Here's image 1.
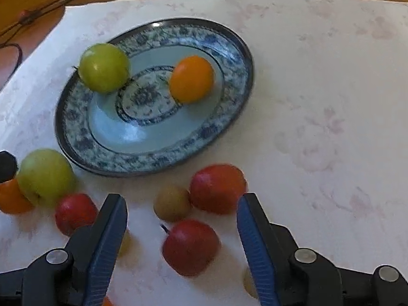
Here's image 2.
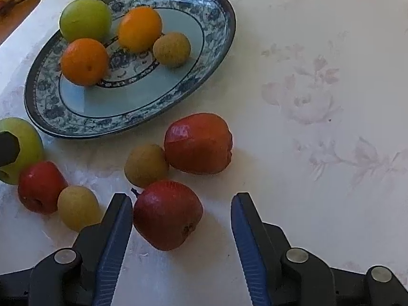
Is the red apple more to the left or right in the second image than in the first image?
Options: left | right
left
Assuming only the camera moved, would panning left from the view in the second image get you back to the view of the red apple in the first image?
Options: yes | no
yes
